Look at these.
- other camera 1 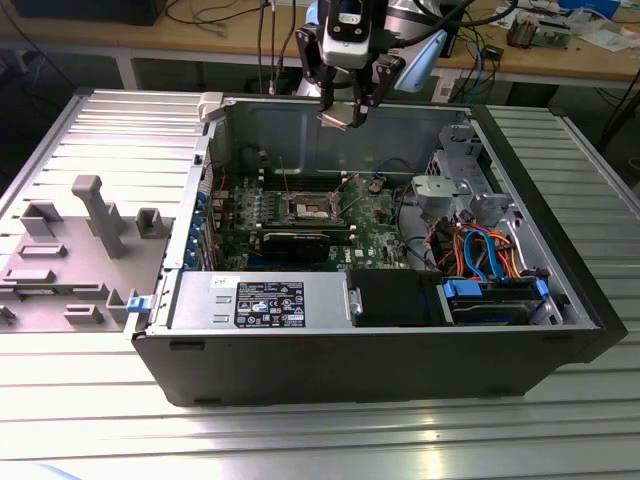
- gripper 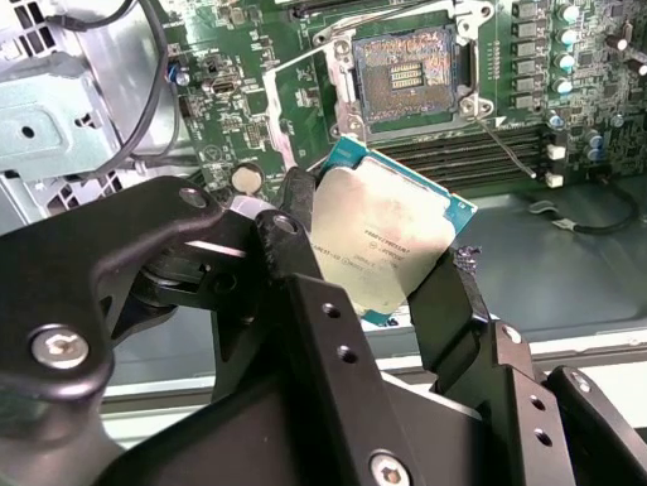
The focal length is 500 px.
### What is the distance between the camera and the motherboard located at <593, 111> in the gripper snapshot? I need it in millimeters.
307 millimetres

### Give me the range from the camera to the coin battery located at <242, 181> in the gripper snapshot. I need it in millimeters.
341 millimetres

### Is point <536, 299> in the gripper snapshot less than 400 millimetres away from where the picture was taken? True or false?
true

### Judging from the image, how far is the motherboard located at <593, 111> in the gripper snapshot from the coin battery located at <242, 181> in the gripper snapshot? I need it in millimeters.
229 millimetres

